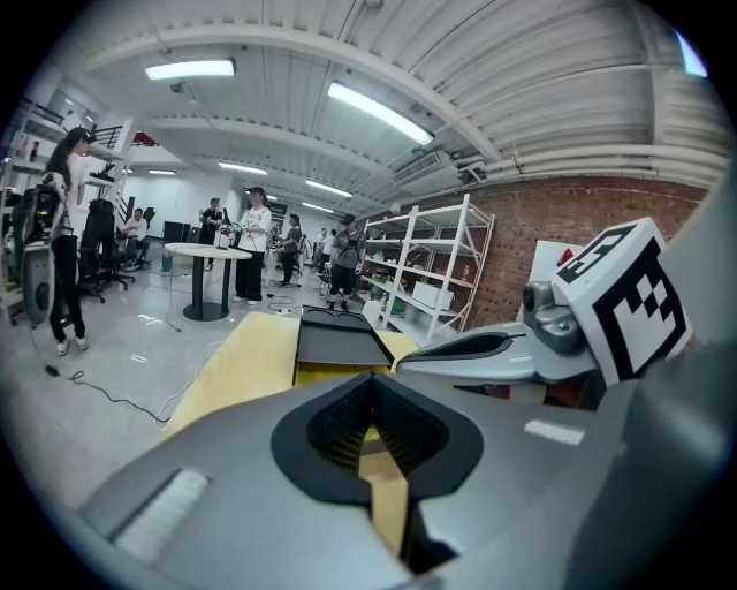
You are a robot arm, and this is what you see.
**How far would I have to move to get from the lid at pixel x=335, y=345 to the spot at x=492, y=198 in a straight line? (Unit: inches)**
226.3 inches

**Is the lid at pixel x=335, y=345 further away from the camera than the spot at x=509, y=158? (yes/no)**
No

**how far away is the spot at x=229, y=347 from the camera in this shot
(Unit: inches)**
26.1 inches

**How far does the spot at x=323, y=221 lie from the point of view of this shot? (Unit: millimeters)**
11531 millimeters

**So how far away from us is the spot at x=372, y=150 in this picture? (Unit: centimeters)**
530.5 centimeters

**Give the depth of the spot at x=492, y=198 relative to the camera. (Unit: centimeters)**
411.1 centimeters

